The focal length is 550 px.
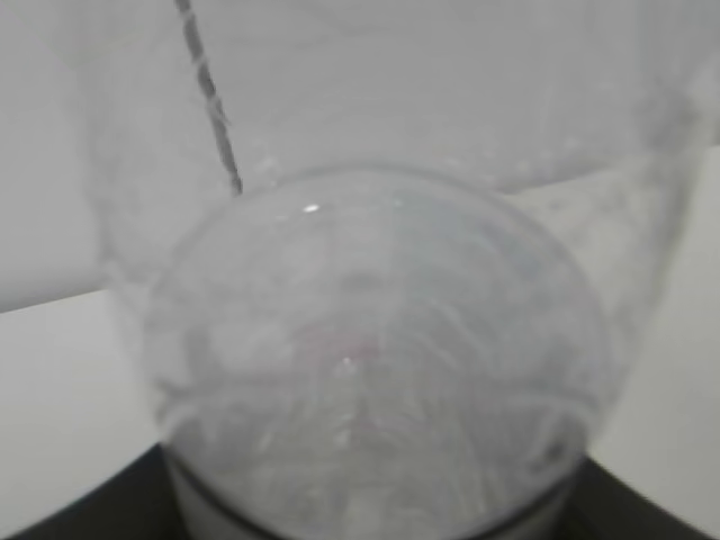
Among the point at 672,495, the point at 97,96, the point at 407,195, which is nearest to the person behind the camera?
the point at 672,495

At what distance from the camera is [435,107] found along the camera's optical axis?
375 mm

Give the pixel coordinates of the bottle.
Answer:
[371,338]

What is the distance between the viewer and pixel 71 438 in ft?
0.908

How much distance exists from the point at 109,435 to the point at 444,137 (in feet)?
0.898

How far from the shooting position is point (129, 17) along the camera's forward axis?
0.309 meters

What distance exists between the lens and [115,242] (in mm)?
366

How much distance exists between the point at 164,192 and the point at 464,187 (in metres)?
0.205

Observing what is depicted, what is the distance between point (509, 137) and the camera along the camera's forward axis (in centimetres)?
39.6

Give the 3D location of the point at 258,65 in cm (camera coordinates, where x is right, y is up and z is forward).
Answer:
(-6.3, 11.5, 34.3)

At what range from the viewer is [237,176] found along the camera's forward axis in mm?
381

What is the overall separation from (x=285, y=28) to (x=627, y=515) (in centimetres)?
31.7

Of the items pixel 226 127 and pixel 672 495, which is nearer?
pixel 672 495

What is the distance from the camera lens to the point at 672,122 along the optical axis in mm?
415

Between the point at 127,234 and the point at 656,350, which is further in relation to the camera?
the point at 127,234

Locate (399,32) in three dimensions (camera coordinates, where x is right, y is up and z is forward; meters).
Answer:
(0.025, 0.136, 0.344)

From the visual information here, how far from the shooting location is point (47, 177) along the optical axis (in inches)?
13.46

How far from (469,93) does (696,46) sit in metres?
0.174
